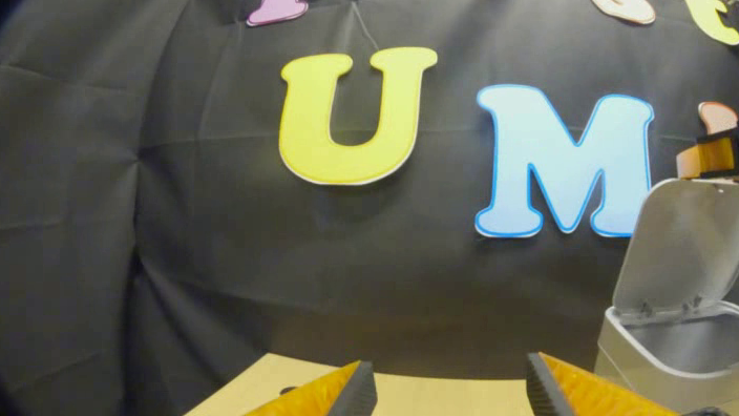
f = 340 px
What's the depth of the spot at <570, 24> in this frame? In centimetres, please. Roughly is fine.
57 cm
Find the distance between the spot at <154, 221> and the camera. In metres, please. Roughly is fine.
0.84 m
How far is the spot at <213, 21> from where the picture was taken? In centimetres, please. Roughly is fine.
80 cm
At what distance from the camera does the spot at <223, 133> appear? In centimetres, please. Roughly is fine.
77 cm
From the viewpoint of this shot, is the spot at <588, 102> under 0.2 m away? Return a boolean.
False
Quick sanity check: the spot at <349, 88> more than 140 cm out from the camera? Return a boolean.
False
